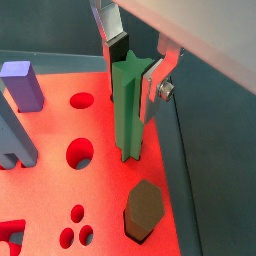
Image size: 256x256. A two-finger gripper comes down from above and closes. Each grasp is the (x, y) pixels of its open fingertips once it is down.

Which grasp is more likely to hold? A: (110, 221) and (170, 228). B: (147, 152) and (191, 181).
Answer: A

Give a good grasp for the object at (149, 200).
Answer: [[119, 195], [165, 235]]

